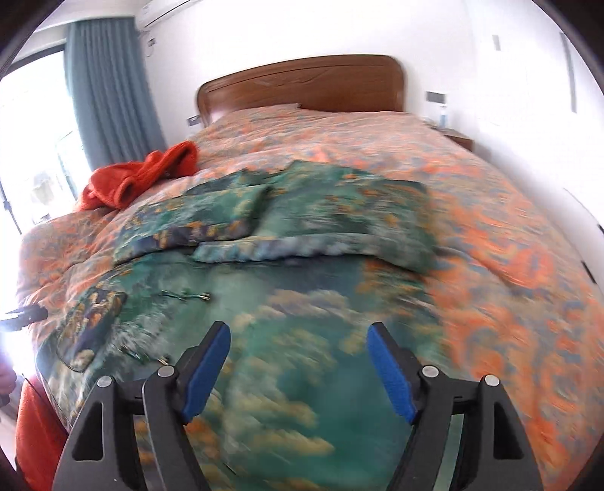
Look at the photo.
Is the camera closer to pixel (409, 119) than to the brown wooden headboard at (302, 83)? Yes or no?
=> yes
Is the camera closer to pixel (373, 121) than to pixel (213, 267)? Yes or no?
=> no
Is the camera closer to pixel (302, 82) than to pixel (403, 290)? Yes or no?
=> no
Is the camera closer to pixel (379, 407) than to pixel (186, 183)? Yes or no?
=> yes
